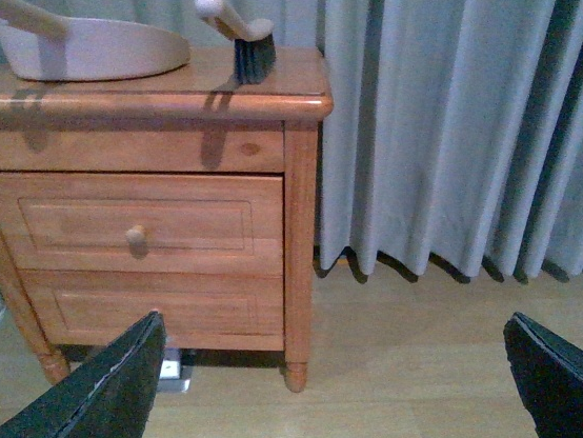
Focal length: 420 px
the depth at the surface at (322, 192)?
about 84 cm
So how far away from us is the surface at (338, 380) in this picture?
about 75 cm
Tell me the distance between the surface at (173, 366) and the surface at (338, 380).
about 29 cm
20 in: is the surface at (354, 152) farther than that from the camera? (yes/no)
yes
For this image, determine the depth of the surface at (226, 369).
about 77 cm
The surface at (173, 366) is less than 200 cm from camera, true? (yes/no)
yes
